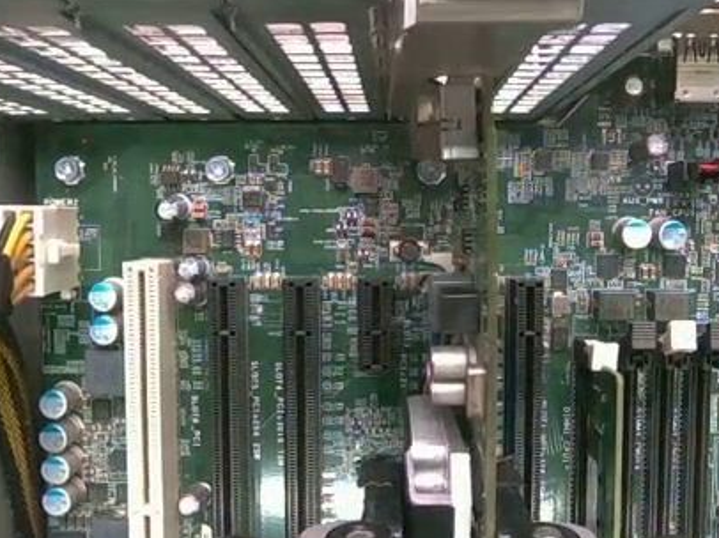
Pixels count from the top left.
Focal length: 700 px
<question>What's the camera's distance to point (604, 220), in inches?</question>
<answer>Approx. 7.5 in</answer>
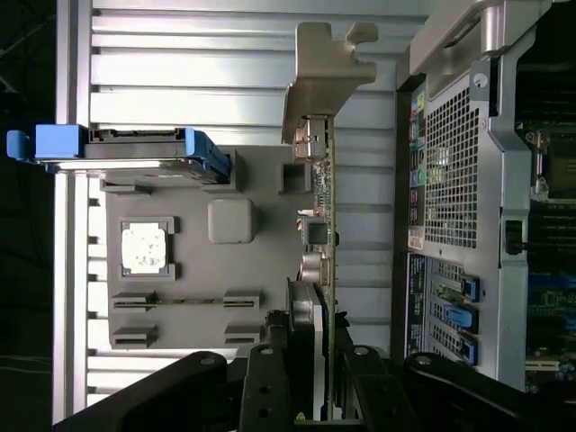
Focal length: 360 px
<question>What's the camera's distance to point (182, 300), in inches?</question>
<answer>Approx. 14.2 in</answer>
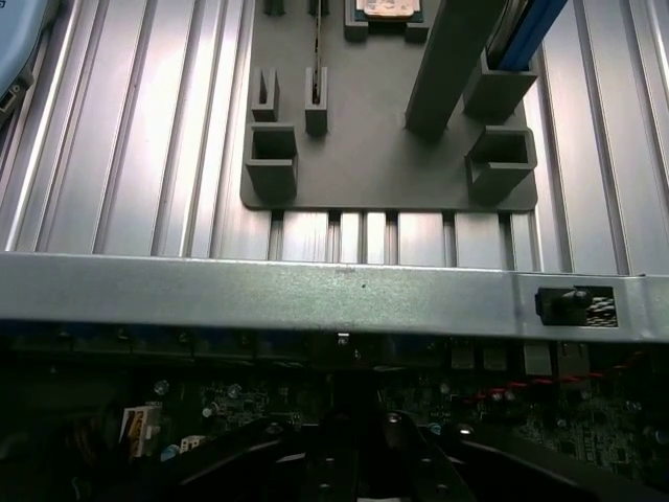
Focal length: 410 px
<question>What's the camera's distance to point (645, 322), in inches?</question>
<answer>Approx. 3.9 in</answer>
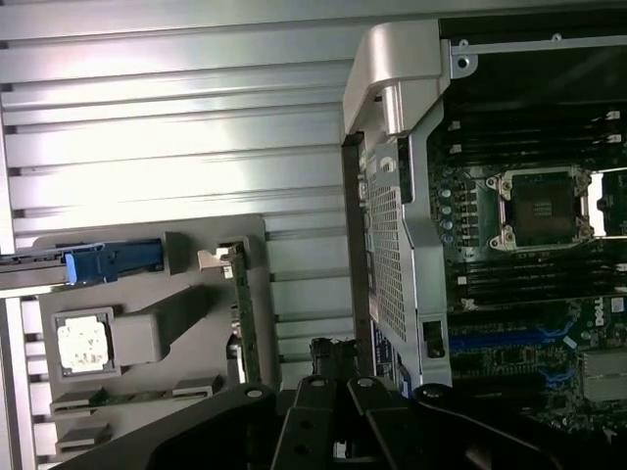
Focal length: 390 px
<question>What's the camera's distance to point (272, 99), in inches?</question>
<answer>Approx. 14.4 in</answer>
